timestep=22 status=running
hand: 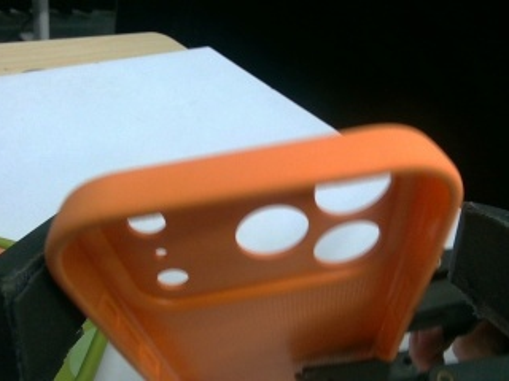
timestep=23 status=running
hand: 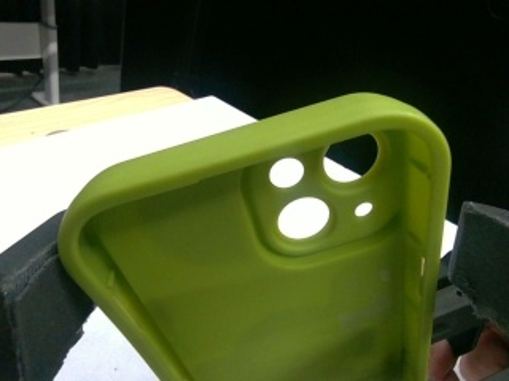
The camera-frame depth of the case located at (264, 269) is 9 cm.
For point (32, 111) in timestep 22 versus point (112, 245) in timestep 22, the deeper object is point (32, 111) in timestep 22.
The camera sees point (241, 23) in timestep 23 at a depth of 130 cm.
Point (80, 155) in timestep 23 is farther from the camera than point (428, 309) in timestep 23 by 25 cm.
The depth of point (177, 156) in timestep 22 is 31 cm.
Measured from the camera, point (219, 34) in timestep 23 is 141 cm away.
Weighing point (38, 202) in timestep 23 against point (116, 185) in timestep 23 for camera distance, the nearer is point (116, 185) in timestep 23.
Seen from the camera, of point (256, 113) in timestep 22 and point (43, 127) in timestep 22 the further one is point (256, 113) in timestep 22.
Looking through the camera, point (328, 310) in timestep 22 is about 10 cm away.
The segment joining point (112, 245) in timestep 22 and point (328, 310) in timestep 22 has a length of 6 cm.
